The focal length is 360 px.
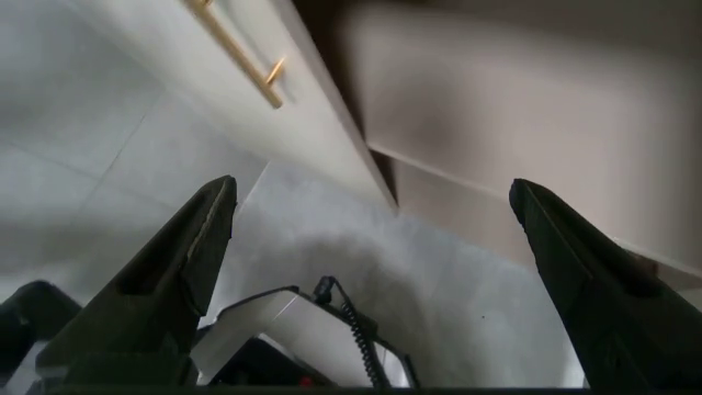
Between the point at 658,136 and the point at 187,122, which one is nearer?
the point at 658,136

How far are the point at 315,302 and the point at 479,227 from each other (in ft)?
1.106

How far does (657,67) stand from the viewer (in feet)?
1.322

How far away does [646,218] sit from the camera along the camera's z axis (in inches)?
14.30

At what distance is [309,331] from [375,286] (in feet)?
0.719

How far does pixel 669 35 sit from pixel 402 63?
0.304 meters

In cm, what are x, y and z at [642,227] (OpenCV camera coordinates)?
(29.6, 3.3, 36.2)

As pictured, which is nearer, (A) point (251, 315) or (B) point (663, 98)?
(B) point (663, 98)

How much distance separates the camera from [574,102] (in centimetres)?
42.1

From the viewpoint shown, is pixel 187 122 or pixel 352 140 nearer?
pixel 352 140

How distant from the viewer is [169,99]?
688mm

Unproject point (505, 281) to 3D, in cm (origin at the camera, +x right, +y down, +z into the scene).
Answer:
(32.2, 17.9, 74.6)

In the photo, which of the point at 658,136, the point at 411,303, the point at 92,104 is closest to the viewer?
the point at 658,136

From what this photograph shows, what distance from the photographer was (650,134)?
0.385 m

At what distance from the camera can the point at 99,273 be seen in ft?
2.378

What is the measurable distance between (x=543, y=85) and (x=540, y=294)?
46.3 centimetres

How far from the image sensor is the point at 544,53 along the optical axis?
0.447 m

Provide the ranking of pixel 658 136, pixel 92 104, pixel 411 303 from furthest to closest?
pixel 411 303
pixel 92 104
pixel 658 136

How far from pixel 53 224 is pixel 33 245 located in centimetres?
4.3

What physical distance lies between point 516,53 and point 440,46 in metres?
0.097

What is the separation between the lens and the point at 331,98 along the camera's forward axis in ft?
1.189

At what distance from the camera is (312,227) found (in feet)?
3.005

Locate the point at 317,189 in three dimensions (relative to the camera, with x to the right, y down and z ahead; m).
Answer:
(-0.085, -0.016, 0.946)
